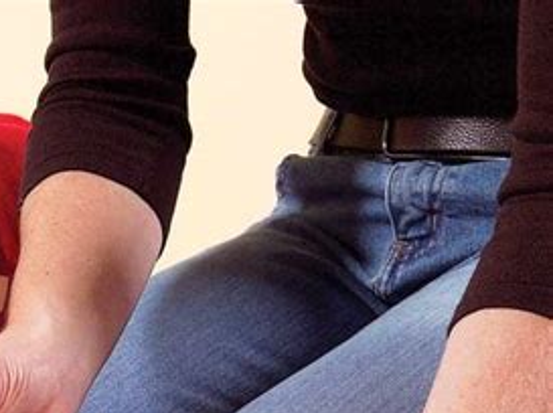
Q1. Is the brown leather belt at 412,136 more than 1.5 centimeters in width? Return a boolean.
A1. True

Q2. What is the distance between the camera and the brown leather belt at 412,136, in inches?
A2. 60.7 inches

